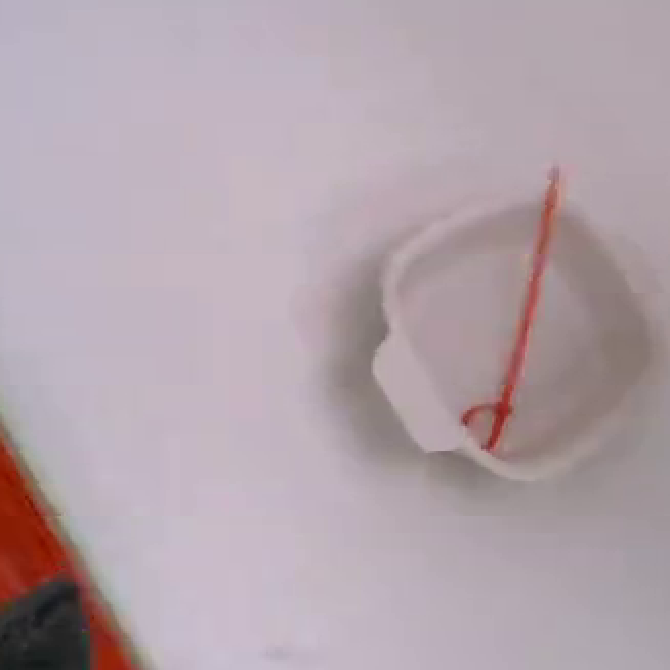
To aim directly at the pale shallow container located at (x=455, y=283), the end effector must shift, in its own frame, down.
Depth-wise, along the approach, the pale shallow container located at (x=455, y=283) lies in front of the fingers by 37.1 cm.
